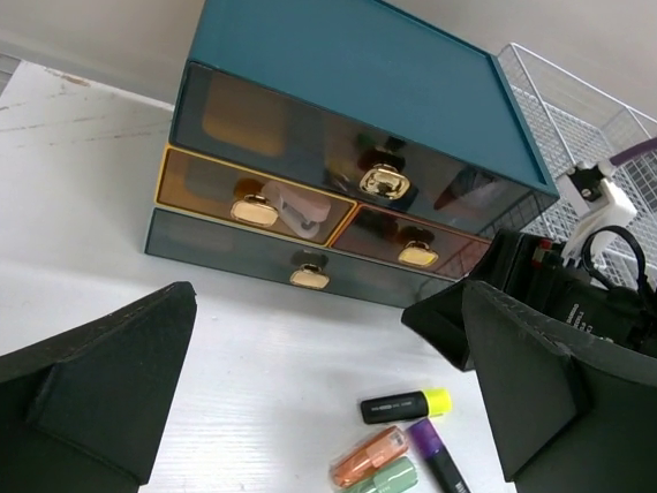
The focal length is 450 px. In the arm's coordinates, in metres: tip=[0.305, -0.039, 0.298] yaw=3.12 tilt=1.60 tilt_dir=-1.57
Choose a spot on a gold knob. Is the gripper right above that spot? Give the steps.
Gold knob: pixel (382, 182)
Where the gripper would land: (175, 483)
Error right in the picture ≈ 0.083 m
Error up in the picture ≈ 0.186 m
Picture right, in the arm's axes = (cos(yaw), sin(yaw)) = (cos(3.12), sin(3.12)) = (-1.000, 0.022)
Picture up, in the arm's axes = (-sin(yaw), cos(yaw)) = (-0.022, -1.000)
Move = error right × picture right + error up × picture up = 0.083 × (-1.000, 0.022) + 0.186 × (-0.022, -1.000) = (-0.087, -0.184) m
Goal = tip + move = (0.305, -0.039) + (-0.087, -0.184) = (0.218, -0.223) m
Length of the move = √((-0.087)² + (-0.184)²) = 0.204 m
Lined up (within 0.02 m)? 0.204 ≥ 0.02, so no
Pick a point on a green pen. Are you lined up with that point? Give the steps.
Green pen: pixel (398, 477)
Where the gripper would land: (175, 483)
Error right in the picture ≈ 0.196 m
Error up in the picture ≈ 0.023 m
Picture right, in the arm's axes = (cos(yaw), sin(yaw)) = (cos(3.12), sin(3.12)) = (-1.000, 0.022)
Picture up, in the arm's axes = (-sin(yaw), cos(yaw)) = (-0.022, -1.000)
Move = error right × picture right + error up × picture up = 0.196 × (-1.000, 0.022) + 0.023 × (-0.022, -1.000) = (-0.197, -0.019) m
Goal = tip + move = (0.305, -0.039) + (-0.197, -0.019) = (0.108, -0.058) m
Length of the move = √((-0.197)² + (-0.019)²) = 0.198 m
Lined up (within 0.02 m)? 0.198 ≥ 0.02, so no
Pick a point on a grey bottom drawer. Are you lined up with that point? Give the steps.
Grey bottom drawer: pixel (180, 237)
Where the gripper would land: (175, 483)
Error right in the picture ≈ -0.049 m
Error up in the picture ≈ 0.195 m
Picture right, in the arm's axes = (cos(yaw), sin(yaw)) = (cos(3.12), sin(3.12)) = (-1.000, 0.022)
Picture up, in the arm's axes = (-sin(yaw), cos(yaw)) = (-0.022, -1.000)
Move = error right × picture right + error up × picture up = -0.049 × (-1.000, 0.022) + 0.195 × (-0.022, -1.000) = (0.045, -0.196) m
Goal = tip + move = (0.305, -0.039) + (0.045, -0.196) = (0.350, -0.235) m
Length of the move = √(0.045² + (-0.196)²) = 0.201 m
Lined up (within 0.02 m)? 0.201 ≥ 0.02, so no
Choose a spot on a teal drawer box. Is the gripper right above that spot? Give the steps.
Teal drawer box: pixel (321, 88)
Where the gripper would land: (175, 483)
Error right in the picture ≈ 0.013 m
Error up in the picture ≈ 0.217 m
Picture right, in the arm's axes = (cos(yaw), sin(yaw)) = (cos(3.12), sin(3.12)) = (-1.000, 0.022)
Picture up, in the arm's axes = (-sin(yaw), cos(yaw)) = (-0.022, -1.000)
Move = error right × picture right + error up × picture up = 0.013 × (-1.000, 0.022) + 0.217 × (-0.022, -1.000) = (-0.018, -0.217) m
Goal = tip + move = (0.305, -0.039) + (-0.018, -0.217) = (0.287, -0.256) m
Length of the move = √((-0.018)² + (-0.217)²) = 0.218 m
Lined up (within 0.02 m)? 0.218 ≥ 0.02, so no
